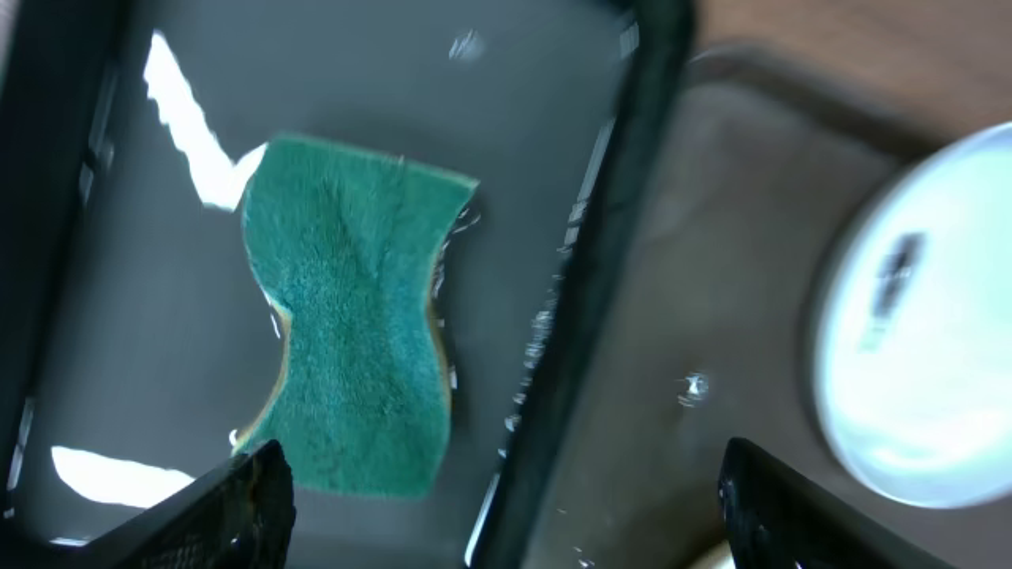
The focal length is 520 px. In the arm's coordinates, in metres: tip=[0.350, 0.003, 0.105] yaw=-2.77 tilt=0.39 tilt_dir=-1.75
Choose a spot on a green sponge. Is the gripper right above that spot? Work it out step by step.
Green sponge: pixel (350, 211)
Going straight down, the gripper lands at: (445, 336)
Gap right in the picture ≈ -0.034 m
Gap up in the picture ≈ 0.049 m
Picture right, in the arm's axes = (cos(yaw), sin(yaw)) = (cos(-2.77), sin(-2.77)) = (-0.932, -0.363)
Picture up, in the arm's axes = (-sin(yaw), cos(yaw)) = (0.363, -0.932)
Move = gap right × picture right + gap up × picture up = -0.034 × (-0.932, -0.363) + 0.049 × (0.363, -0.932) = (0.049, -0.033) m
Goal = tip + move = (0.350, 0.003) + (0.049, -0.033) = (0.399, -0.030) m
Length of the move = √(0.049² + (-0.033)²) = 0.059 m
Lined up (within 0.02 m)? 0.059 ≥ 0.02, so no
